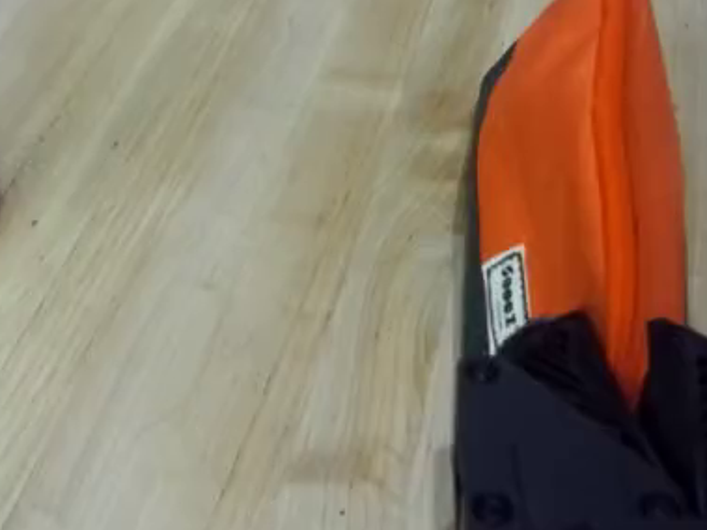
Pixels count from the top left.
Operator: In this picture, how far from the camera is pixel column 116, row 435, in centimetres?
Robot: About 26.9 cm.
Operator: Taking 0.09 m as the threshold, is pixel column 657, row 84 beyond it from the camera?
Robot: Yes.
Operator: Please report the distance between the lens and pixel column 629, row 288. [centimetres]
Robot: About 17.4 cm.
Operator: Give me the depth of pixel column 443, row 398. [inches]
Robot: About 10.3 in.
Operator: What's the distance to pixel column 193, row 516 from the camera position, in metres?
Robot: About 0.249 m.
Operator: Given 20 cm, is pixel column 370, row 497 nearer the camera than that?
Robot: No.
